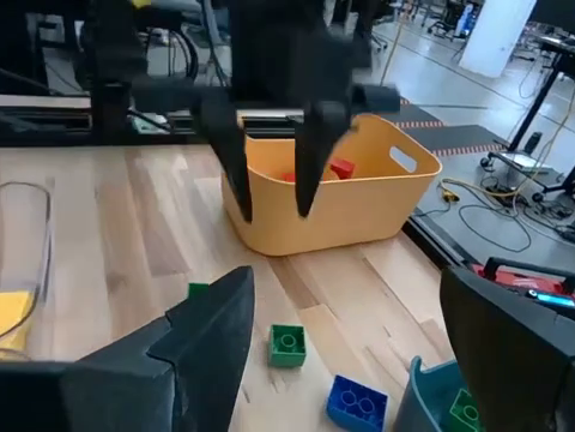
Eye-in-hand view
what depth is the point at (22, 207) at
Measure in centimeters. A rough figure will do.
46 cm
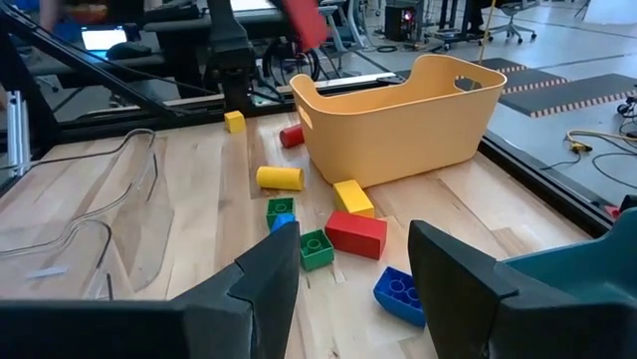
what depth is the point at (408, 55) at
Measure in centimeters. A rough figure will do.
420 cm
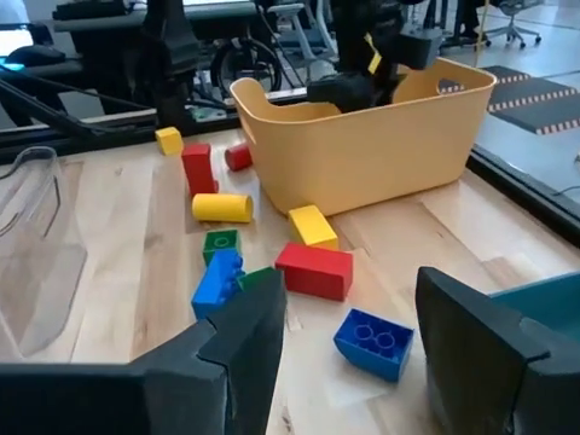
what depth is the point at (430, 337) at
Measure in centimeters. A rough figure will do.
9 cm
